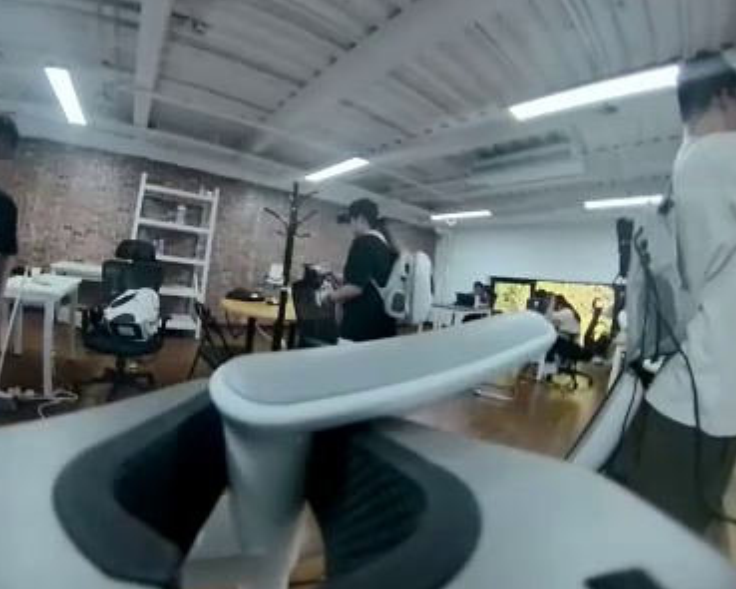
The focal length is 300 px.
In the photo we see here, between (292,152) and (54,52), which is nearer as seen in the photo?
(54,52)

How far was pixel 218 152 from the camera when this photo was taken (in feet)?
11.780

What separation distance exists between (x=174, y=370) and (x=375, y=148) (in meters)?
3.968

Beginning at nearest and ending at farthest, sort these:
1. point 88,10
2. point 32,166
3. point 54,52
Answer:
point 88,10
point 54,52
point 32,166

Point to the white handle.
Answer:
[415,374]

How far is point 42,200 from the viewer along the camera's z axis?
2177 mm

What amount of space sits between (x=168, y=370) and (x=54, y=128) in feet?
11.477

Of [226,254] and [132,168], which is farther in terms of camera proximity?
[226,254]

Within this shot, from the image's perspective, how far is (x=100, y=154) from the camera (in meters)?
2.589

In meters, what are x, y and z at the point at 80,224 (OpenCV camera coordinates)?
(-3.590, -0.759, 2.587)

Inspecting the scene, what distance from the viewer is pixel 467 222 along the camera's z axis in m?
5.810

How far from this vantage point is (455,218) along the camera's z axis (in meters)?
5.503

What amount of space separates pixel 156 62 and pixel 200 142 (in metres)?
1.748

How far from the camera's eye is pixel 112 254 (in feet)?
9.661

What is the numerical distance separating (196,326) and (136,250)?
5.678ft

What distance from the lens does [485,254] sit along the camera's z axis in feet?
18.561

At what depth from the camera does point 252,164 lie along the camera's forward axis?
4.000 meters

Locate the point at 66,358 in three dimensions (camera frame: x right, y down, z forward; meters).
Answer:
(-2.503, 0.715, 1.777)
